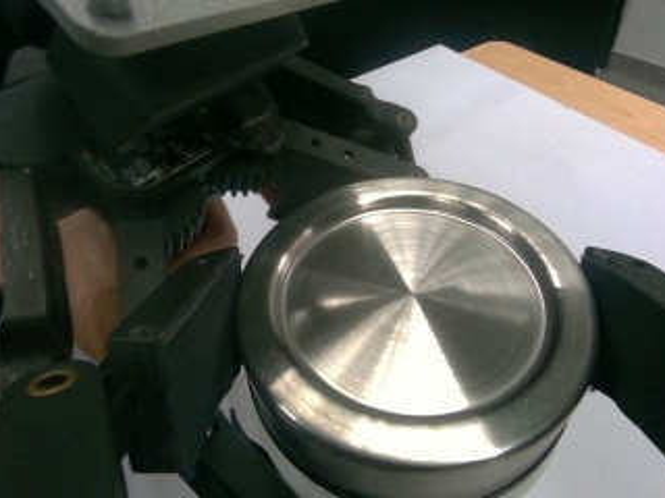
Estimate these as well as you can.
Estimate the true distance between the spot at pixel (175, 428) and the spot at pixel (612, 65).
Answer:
203.8 cm
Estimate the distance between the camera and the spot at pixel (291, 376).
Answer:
7.9 cm
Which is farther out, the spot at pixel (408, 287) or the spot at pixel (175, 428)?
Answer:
The spot at pixel (408, 287)
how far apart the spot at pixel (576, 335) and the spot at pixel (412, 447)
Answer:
3.7 cm
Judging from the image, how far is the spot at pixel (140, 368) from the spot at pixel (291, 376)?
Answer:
2.5 cm
